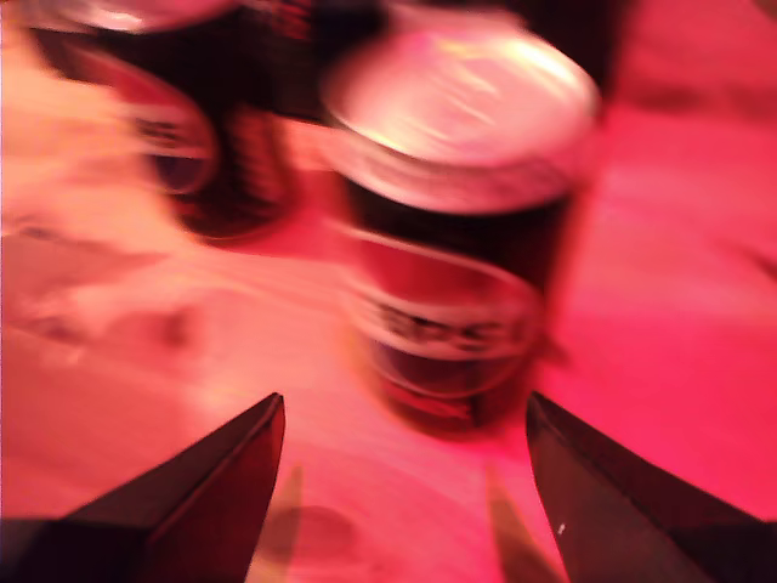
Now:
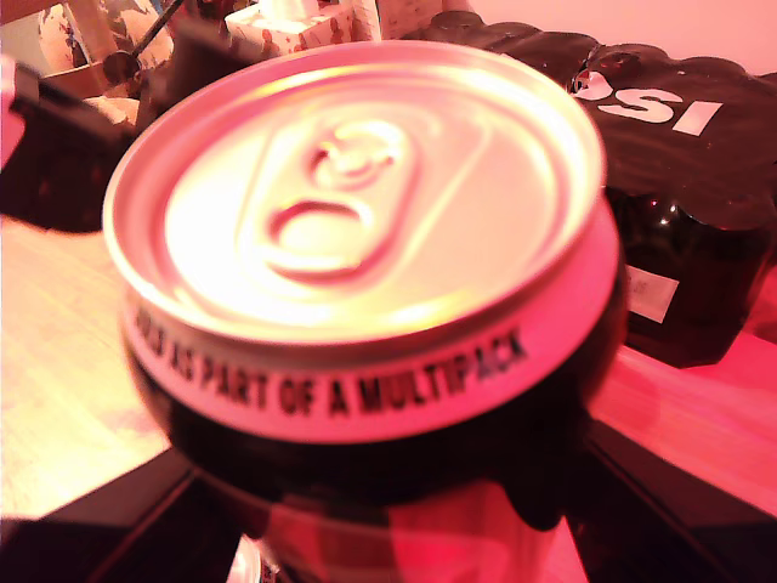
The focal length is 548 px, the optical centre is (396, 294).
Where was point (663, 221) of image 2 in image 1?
out of view
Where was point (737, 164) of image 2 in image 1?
out of view
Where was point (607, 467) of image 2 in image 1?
on the gripper
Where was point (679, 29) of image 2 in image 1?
out of view
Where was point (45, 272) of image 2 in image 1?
out of view
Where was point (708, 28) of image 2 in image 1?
out of view
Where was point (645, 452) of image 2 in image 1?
on the gripper
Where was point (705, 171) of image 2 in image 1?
out of view
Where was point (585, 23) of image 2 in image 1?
out of view
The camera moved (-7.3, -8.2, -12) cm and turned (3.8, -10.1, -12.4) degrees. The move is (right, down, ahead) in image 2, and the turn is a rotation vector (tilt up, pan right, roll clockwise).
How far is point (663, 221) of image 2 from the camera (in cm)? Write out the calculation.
Match in image 1: out of view, so can't triangulate
Depth by eye ≈ 34.8 cm
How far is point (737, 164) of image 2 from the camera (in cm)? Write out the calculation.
Match in image 1: out of view, so can't triangulate
Depth by eye ≈ 37.0 cm
